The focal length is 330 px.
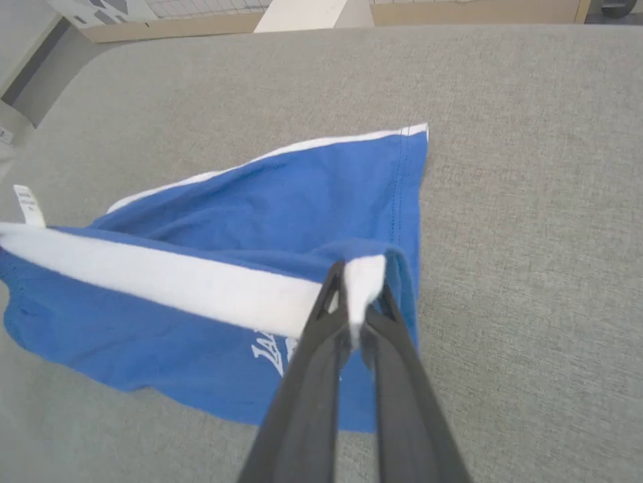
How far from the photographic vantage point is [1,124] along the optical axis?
1.197 m

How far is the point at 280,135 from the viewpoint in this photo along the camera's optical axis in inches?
11.58

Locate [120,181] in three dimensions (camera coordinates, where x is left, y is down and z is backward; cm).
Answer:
(20.9, -6.3, -35.6)

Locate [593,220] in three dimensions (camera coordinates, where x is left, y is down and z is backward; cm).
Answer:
(-15.7, -1.2, -17.8)

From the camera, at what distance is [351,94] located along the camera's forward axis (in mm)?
286

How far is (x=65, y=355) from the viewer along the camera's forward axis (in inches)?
10.02

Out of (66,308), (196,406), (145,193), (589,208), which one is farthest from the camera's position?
(145,193)

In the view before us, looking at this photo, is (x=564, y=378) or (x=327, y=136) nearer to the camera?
(x=564, y=378)

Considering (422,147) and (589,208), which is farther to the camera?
(422,147)

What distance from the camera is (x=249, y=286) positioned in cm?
11.9

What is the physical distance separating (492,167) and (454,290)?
0.288 feet

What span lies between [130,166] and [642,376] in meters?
0.441

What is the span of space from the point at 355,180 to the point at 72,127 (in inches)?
17.40

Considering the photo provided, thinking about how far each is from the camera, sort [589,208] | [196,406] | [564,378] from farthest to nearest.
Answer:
1. [196,406]
2. [589,208]
3. [564,378]

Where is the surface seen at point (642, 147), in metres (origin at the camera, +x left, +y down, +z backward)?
(-0.196, -0.057, -0.184)

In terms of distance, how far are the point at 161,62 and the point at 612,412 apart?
0.560 meters

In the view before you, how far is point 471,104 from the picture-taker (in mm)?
239

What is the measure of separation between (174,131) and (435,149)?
0.271 m

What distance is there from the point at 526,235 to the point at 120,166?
15.35 inches

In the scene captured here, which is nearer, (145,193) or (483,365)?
(483,365)

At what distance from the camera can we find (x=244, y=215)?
9.89 inches

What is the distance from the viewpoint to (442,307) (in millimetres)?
192

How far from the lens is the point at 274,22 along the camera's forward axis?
2.516 feet
